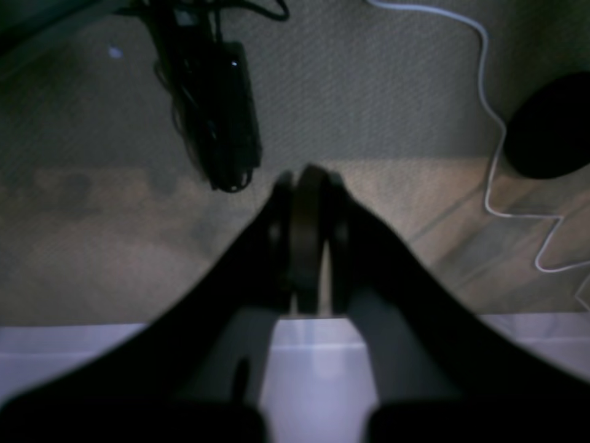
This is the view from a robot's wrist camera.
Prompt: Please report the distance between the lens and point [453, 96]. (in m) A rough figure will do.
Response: The z-distance from the camera to point [453, 96] is 0.23 meters.

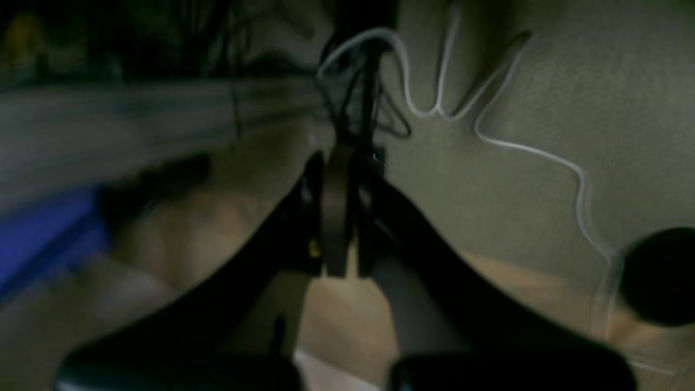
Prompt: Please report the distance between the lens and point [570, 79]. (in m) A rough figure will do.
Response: The z-distance from the camera to point [570, 79] is 0.23 meters.

